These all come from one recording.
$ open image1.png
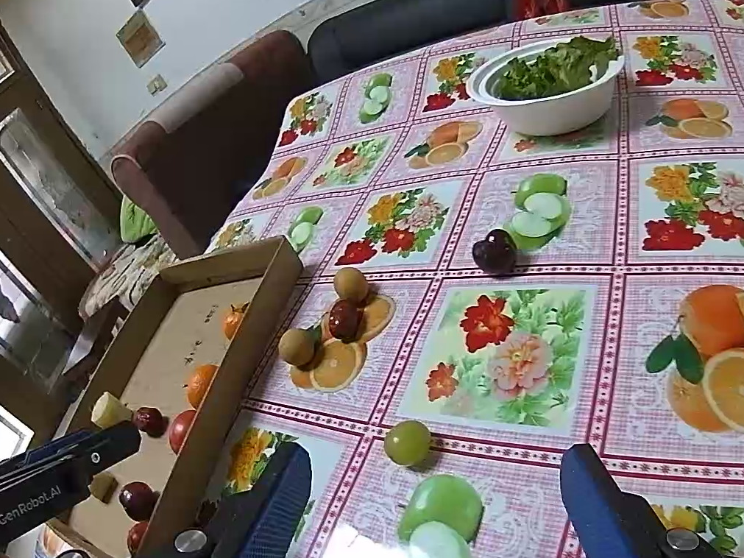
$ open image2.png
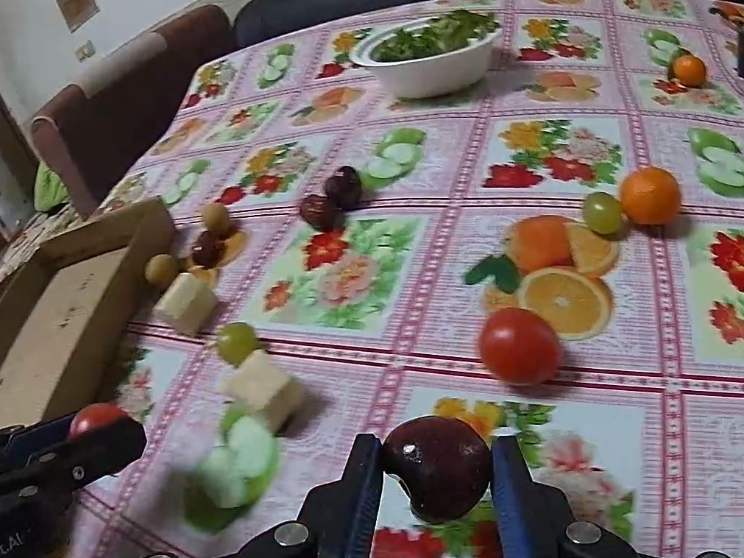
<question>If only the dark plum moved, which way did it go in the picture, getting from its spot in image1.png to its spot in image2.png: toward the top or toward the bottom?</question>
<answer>toward the bottom</answer>
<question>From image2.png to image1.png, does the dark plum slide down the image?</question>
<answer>no</answer>
